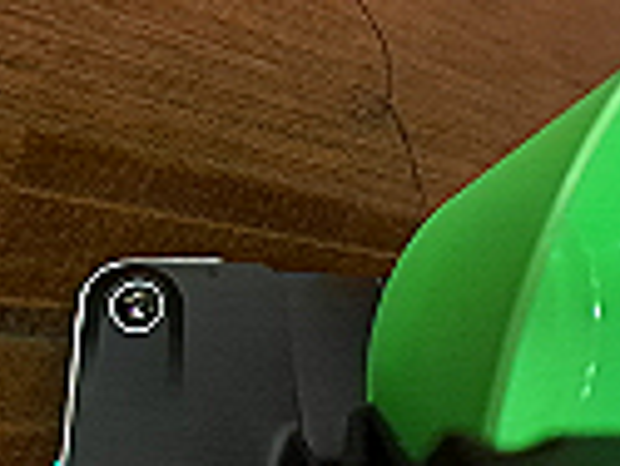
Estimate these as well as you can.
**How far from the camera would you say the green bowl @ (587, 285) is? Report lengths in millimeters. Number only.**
177

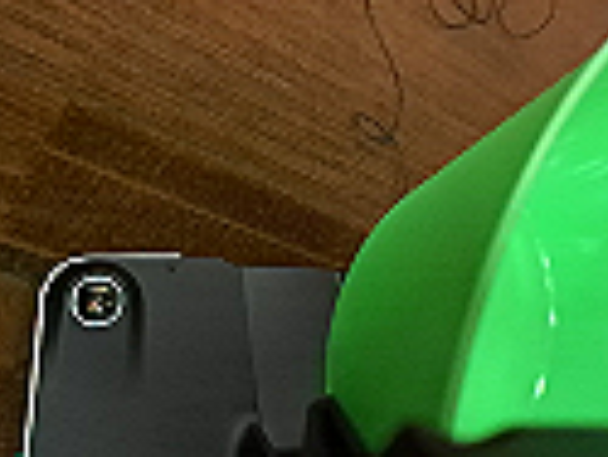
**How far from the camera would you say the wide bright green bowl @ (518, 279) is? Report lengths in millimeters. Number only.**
183

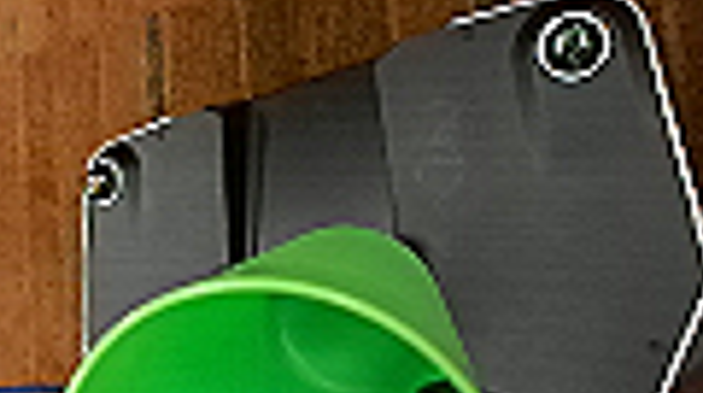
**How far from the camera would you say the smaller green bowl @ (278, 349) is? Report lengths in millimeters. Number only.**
189

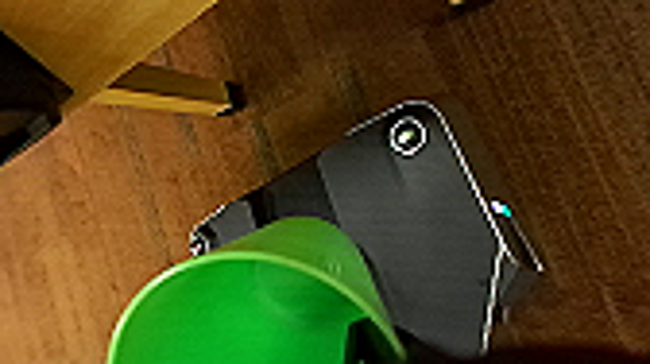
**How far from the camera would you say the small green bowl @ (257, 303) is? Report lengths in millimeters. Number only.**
175

